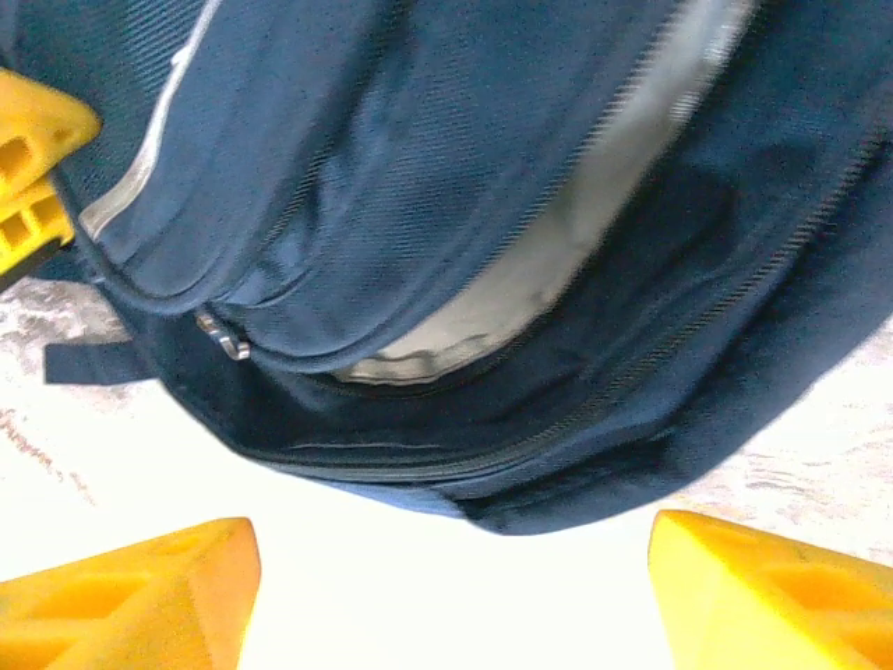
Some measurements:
left-right and up-down from the gripper's centerline to the bag at pixel (563, 233) (cm; positive means right and up) = 3.3, 3.0
the dark strap at pixel (70, 363) left/right from fingers (cm; count right as positive) = -22.9
the dark strap at pixel (70, 363) distance along gripper axis (cm) = 22.0
axial distance tip to the bag at pixel (563, 233) (cm) = 9.0
